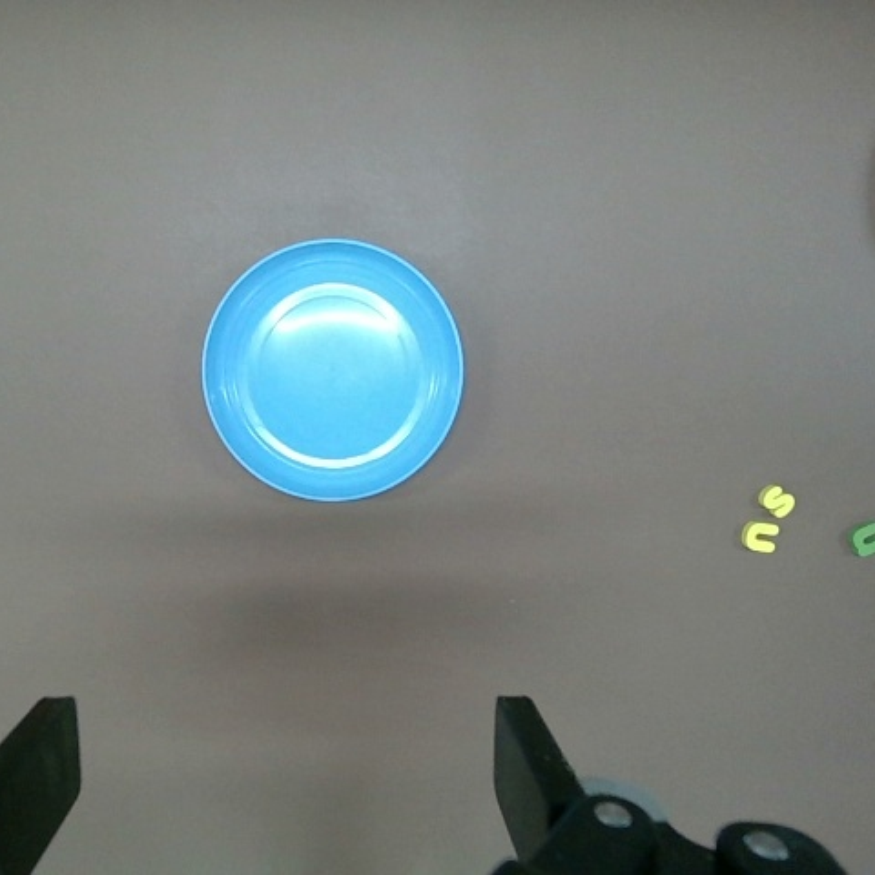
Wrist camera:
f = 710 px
(1) State the up/down offset of the blue plate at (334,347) from the gripper's pointing line in the gripper frame. In centimeters, please. Answer in a sentence.
Solution: Moving 10.4 cm up aligns it.
(2) The blue plate — how far ahead of the fingertips along the approach axis in centimeters? Tell me briefly.
Solution: About 39.4 cm.
(3) need to line the fingers up with the blue plate, which way, left or right? Tell me briefly.
Solution: Easy: right.
